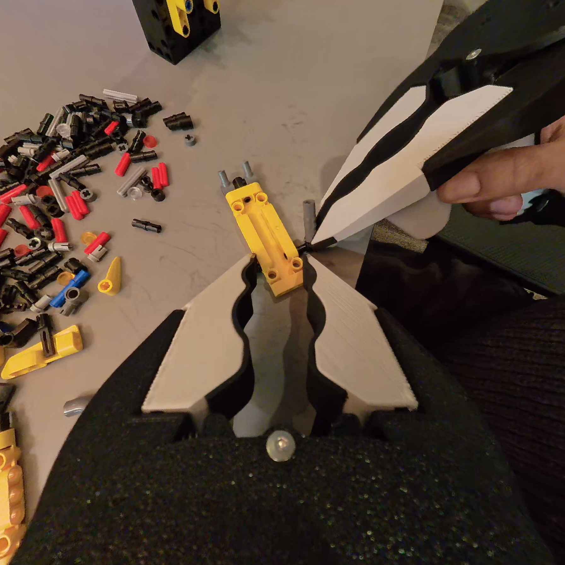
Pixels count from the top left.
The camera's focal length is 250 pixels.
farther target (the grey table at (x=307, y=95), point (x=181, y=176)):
the grey table at (x=307, y=95)
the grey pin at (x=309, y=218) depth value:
6.0 inches
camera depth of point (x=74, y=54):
7.4 inches
